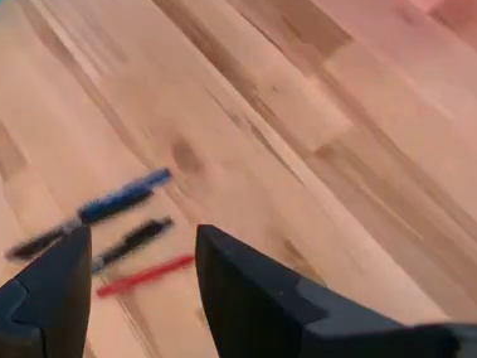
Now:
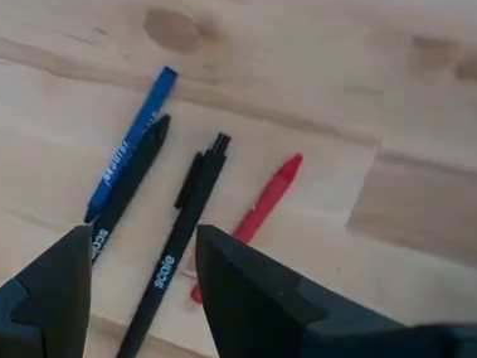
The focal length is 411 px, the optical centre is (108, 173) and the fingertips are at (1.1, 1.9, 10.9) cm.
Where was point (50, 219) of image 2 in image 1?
[64, 203]
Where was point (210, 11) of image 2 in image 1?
[206, 160]
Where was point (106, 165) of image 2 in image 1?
[105, 193]
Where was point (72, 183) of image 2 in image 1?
[84, 190]
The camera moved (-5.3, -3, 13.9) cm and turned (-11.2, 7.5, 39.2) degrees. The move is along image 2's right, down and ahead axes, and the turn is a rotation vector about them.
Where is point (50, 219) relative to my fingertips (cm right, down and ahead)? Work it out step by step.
Match in image 1: (64, 203)
Lens distortion: small
Corrected for the turn = (64, 203) rotated by (11.2, -7.5, -39.2) degrees = (16, 168)
Parallax in y = 168 - 219 = -51 px
Pixels from centre = 168 - 173 = -5 px
Depth = (focal length * move down - pixels from centre * move ahead) / parallax = (411 * (-3) - (-5) * 13.9) / (-51) = (-1233 - (-69.5)) / (-51) = -1163.5 / (-51) = 22.8 cm
Right of the camera = (x - centre x) * depth / focal length = (50 - 108) * 22.8 / 411 = -3.2 cm
Down from the camera = (y - centre y) * depth / focal length = (219 - 173) * 22.8 / 411 = 2.6 cm
Offset = (right, down, depth) - fingertips = (-3.2, 2.6, 22.8) - (1.1, 1.9, 10.9) = (-4.3, 0.7, 11.9) cm
Between the fingers? no
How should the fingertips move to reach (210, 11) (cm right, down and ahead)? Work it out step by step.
Match in image 1: (206, 160)
Lens distortion: small
Corrected for the turn = (206, 160) rotated by (11.2, -7.5, -39.2) degrees = (100, 42)
Parallax in x = 100 - 210 = -110 px
Pixels from centre = 100 - 108 = -8 px
Depth = (focal length * move right - pixels from centre * move ahead) / parallax = (411 * (-5.3) - (-8) * 13.9) / (-110) = (-2178.3 - (-111.2)) / (-110) = -2067.1 / (-110) = 18.8 cm
Right of the camera = (x - centre x) * depth / focal length = (210 - 108) * 18.8 / 411 = 4.7 cm
Down from the camera = (y - centre y) * depth / focal length = (11 - 173) * 18.8 / 411 = -7.4 cm
Offset = (right, down, depth) - fingertips = (4.7, -7.4, 18.8) - (1.1, 1.9, 10.9) = (3.6, -9.3, 7.9) cm
Between the fingers? no
